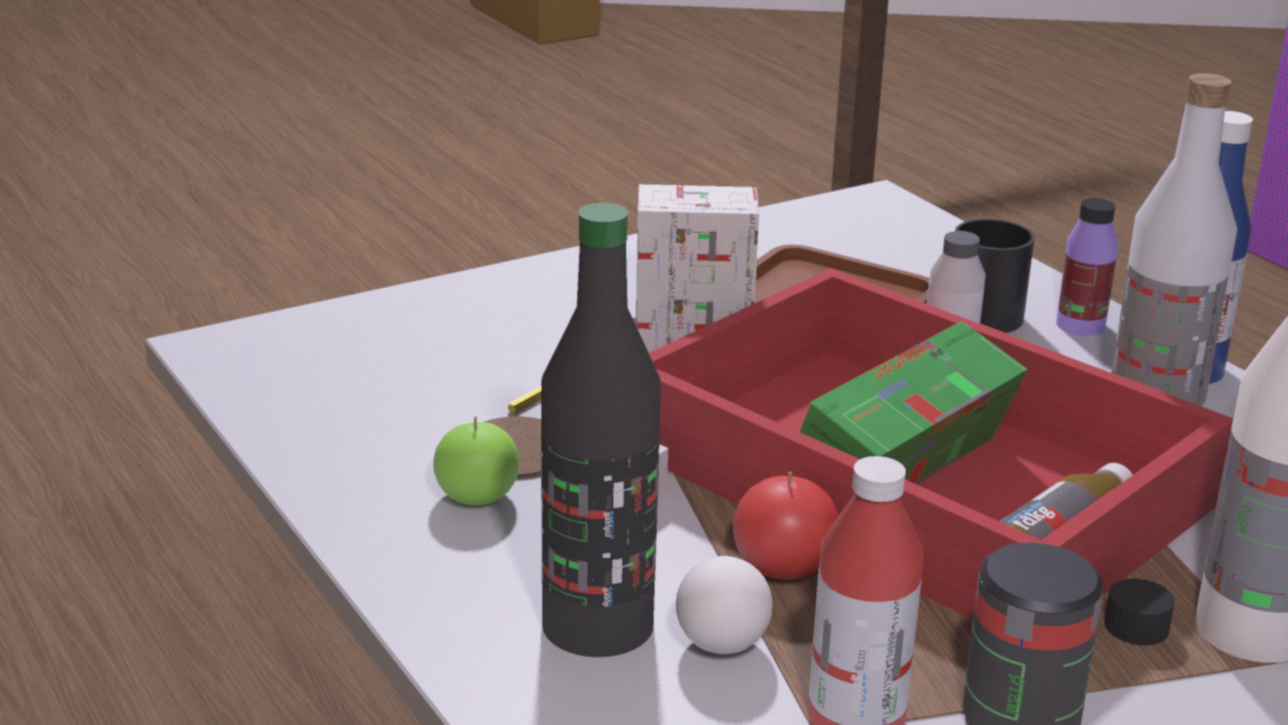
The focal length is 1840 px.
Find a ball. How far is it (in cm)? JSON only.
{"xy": [723, 604], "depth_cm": 118.1}
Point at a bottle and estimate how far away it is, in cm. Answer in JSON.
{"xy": [600, 458], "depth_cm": 114.3}
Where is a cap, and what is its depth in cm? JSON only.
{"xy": [1139, 612], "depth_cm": 122.5}
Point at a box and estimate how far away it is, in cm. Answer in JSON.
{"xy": [693, 258], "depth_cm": 151.3}
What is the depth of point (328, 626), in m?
2.289
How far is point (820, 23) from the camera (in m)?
4.641
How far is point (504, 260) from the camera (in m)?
3.292
